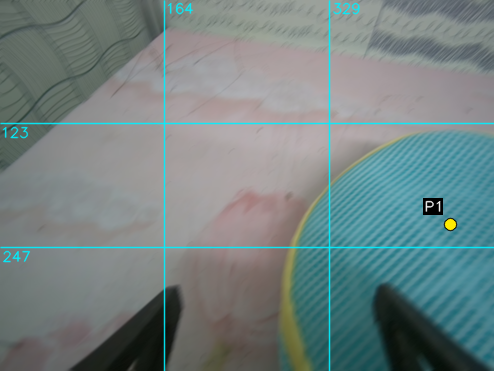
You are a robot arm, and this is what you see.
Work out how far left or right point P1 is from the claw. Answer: 9.2 cm right
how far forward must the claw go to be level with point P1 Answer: around 2.7 cm
